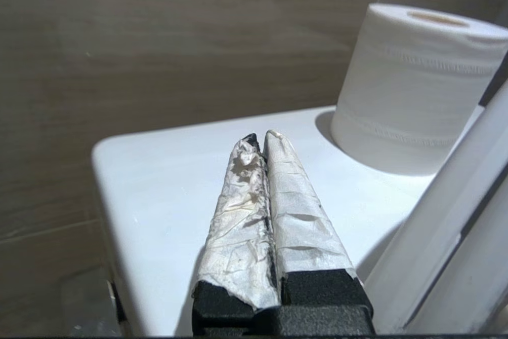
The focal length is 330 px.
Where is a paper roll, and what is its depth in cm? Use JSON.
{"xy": [428, 53], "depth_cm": 19.7}
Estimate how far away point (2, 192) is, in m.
0.306
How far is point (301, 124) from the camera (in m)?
0.282
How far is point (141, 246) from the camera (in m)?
0.157
